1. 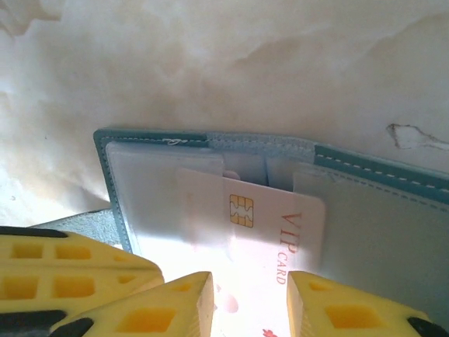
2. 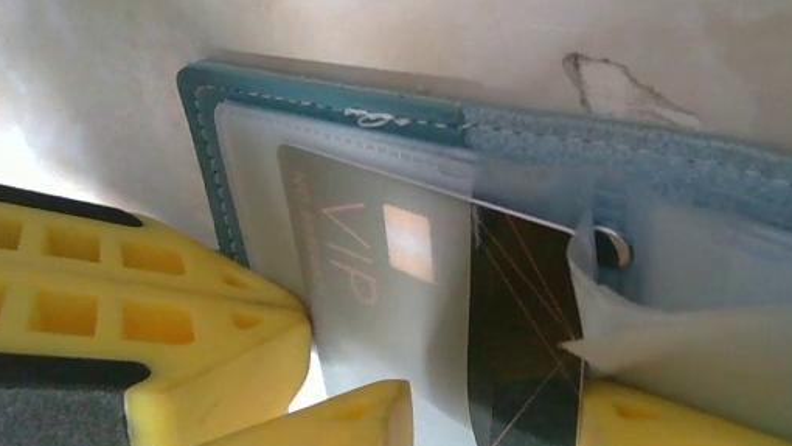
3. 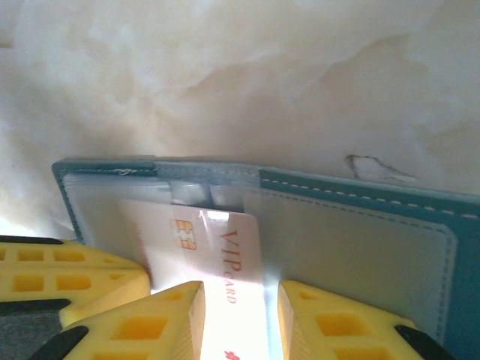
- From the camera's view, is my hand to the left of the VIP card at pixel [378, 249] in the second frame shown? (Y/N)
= N
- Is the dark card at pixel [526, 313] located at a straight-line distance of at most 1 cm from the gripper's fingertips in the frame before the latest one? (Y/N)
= N
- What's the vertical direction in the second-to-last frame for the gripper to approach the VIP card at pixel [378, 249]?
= up
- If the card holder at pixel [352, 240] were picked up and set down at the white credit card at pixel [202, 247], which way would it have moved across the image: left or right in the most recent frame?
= left
